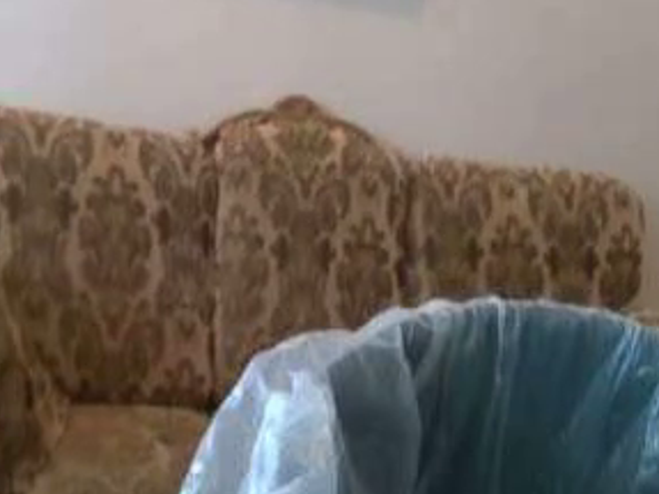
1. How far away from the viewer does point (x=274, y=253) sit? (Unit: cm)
193.1 centimetres.
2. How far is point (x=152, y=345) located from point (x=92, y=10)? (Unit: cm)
74.5 centimetres.
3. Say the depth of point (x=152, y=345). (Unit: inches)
70.6 inches.
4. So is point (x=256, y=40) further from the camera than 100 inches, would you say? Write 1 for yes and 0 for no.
0
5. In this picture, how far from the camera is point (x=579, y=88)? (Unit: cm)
260.0 centimetres.
